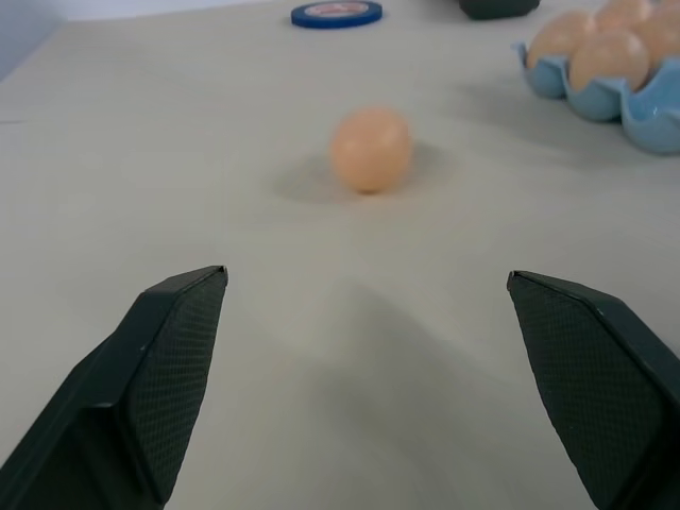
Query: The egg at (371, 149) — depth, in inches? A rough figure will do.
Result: ~8 inches
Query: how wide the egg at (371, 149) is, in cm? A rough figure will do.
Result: ~4 centimetres
